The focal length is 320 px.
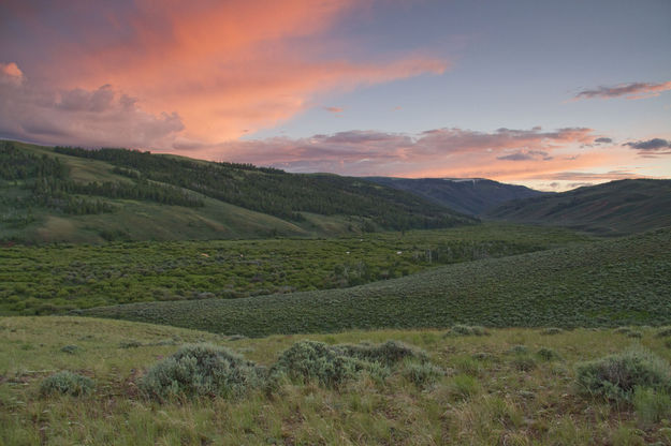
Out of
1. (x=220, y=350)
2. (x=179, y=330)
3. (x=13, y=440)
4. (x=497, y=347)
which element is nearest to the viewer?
(x=13, y=440)

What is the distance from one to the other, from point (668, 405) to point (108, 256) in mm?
89895

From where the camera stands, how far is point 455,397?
6.24m

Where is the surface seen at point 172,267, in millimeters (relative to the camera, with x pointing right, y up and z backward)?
(-33591, -9171, -65938)

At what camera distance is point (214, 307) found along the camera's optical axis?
31594 millimetres

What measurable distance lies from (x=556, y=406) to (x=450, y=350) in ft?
17.0

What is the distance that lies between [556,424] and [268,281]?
54663 millimetres

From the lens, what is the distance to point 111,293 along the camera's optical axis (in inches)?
1794

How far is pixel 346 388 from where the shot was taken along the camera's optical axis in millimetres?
6848

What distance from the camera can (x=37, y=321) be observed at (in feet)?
70.6

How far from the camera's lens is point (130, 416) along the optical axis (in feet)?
18.7

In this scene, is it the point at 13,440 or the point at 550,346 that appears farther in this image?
the point at 550,346

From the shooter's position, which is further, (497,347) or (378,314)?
(378,314)

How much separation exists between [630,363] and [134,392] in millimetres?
10265

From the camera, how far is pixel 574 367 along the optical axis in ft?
21.7

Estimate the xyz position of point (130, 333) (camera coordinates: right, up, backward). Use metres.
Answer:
(-12.99, -7.04, -20.30)

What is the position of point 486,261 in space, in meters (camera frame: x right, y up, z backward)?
(20.60, -5.19, -43.59)

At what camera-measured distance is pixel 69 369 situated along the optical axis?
29.6 feet

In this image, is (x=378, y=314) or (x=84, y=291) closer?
(x=378, y=314)

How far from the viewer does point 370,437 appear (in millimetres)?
4805

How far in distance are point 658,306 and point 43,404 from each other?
93.5ft

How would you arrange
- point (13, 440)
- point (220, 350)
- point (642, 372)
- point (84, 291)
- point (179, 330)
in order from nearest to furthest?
point (13, 440) → point (642, 372) → point (220, 350) → point (179, 330) → point (84, 291)

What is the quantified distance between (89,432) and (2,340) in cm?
1507
